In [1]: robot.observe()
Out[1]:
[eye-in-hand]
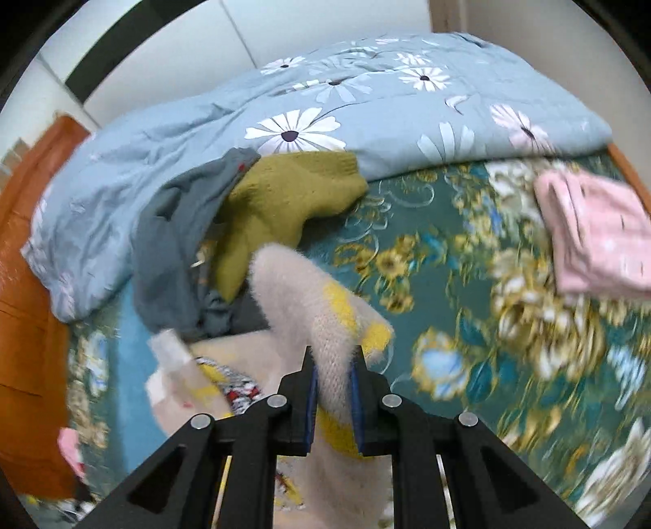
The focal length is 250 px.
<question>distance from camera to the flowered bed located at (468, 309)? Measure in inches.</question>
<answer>11.3 inches</answer>
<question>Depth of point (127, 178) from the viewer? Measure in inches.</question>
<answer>18.6 inches</answer>
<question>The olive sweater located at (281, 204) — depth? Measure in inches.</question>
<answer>12.4 inches</answer>
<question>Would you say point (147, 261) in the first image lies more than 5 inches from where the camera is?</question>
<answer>Yep</answer>
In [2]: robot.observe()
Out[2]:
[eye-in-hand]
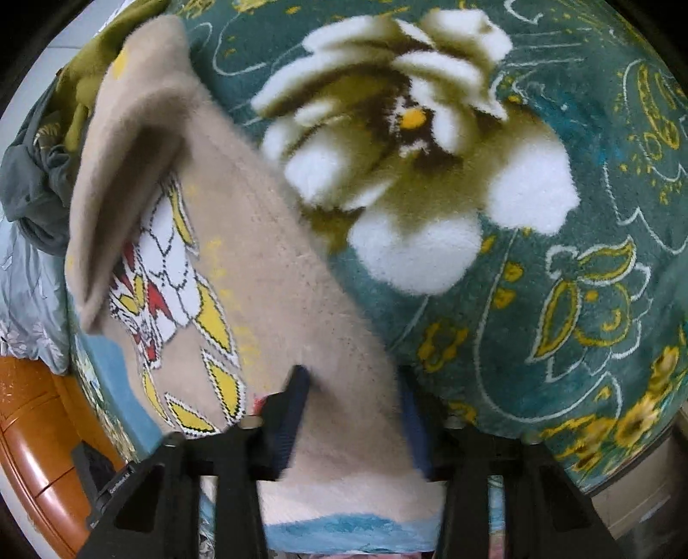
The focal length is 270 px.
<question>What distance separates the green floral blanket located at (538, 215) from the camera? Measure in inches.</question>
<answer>2.6 inches</answer>
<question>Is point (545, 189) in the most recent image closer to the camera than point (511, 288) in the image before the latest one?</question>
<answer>Yep</answer>
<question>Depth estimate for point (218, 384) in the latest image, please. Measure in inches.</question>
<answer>5.8 inches</answer>
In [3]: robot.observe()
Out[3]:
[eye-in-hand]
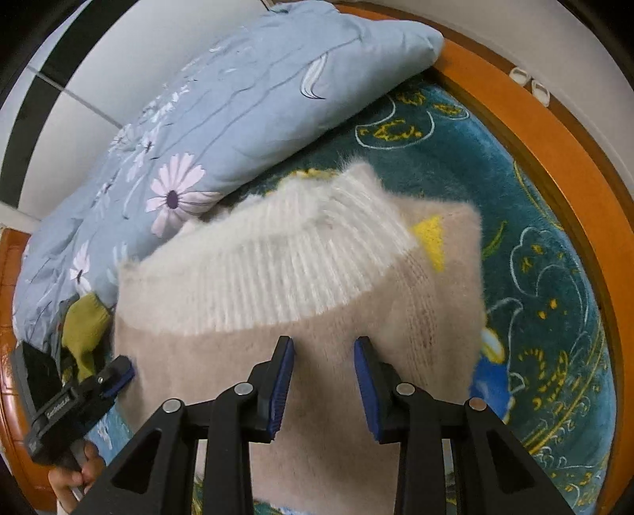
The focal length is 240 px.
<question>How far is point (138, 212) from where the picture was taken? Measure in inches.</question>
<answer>12.2 inches</answer>
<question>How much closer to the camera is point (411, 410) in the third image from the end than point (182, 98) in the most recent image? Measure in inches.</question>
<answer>12.7 inches</answer>
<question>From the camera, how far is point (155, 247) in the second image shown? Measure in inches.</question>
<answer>5.2 inches</answer>
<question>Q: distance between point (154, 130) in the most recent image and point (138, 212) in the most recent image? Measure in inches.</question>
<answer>10.9 inches</answer>
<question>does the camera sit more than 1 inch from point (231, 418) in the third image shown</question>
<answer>Yep</answer>
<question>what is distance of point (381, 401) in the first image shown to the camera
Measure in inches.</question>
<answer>3.1 inches</answer>
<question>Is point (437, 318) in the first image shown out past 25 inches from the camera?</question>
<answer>Nope</answer>
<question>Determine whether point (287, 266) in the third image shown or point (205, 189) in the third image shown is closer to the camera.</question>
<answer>Point (287, 266) in the third image shown</answer>
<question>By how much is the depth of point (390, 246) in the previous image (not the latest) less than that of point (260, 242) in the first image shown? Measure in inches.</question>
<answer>9.7 inches</answer>
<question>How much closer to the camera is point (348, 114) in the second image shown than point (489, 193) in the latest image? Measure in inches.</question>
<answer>4.4 inches</answer>
